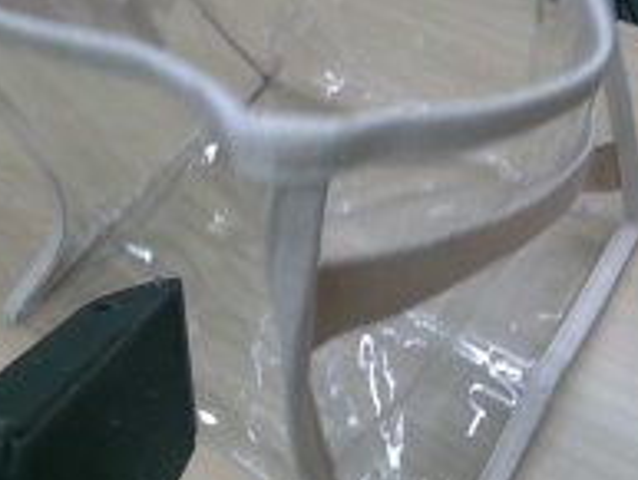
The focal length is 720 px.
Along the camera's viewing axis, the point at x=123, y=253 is 39 centimetres out.
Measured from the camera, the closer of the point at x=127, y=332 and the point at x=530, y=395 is the point at x=127, y=332.
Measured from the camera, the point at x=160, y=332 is 8 centimetres away.
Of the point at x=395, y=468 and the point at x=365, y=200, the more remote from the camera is the point at x=365, y=200.
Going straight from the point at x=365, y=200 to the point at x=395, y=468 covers 15 centimetres.
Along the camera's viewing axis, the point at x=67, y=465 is 7 centimetres out.
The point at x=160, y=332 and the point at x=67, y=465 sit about 2 centimetres from each other.
